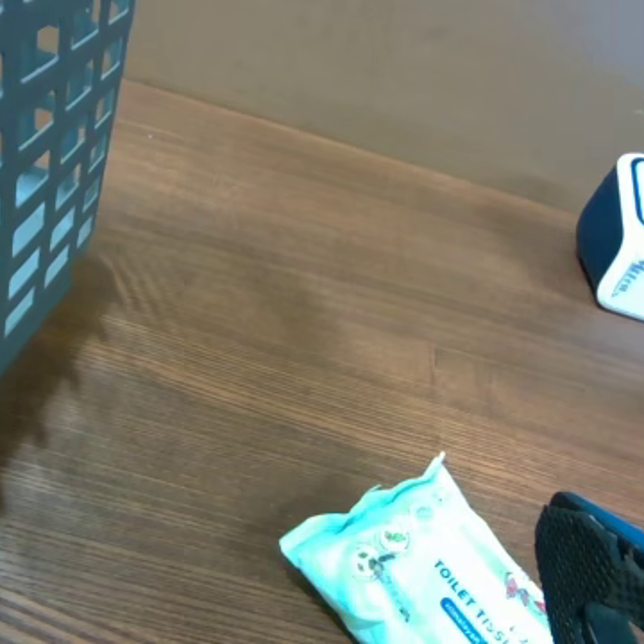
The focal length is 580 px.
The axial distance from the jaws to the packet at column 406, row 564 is 8.7 cm.
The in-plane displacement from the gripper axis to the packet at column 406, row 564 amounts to 6.3 cm to the right and 10.7 cm down.
